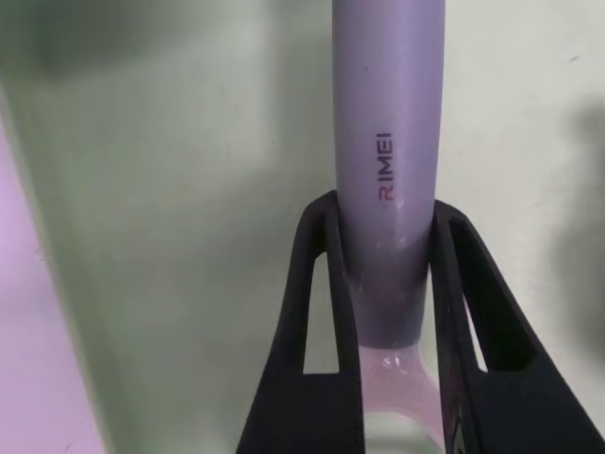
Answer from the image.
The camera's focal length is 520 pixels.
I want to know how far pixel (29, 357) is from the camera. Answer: 6.5 inches
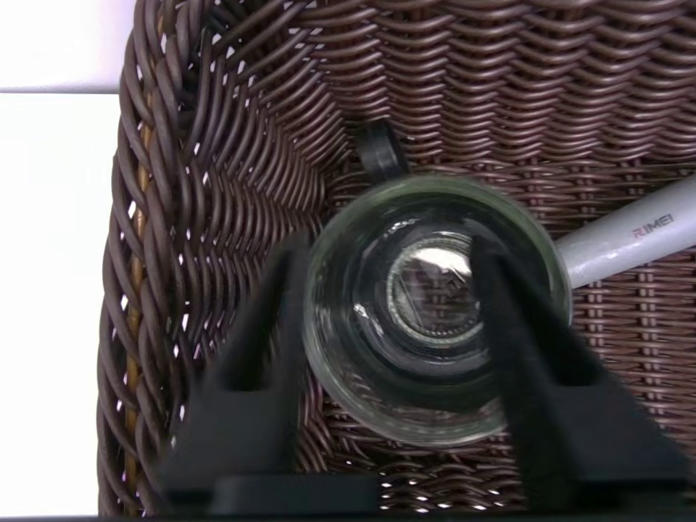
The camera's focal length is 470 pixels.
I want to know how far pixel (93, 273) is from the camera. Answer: 9.2 inches
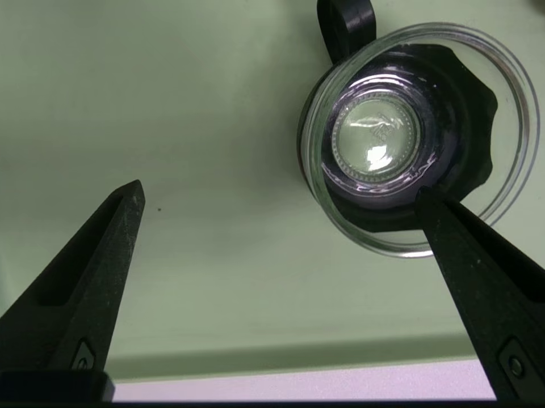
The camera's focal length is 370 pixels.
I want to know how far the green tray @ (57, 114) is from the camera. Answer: 6.3 inches
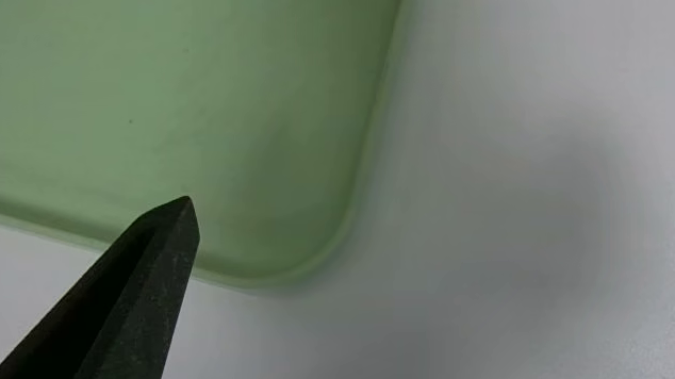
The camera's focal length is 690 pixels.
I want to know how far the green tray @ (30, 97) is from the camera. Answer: 10.1 inches
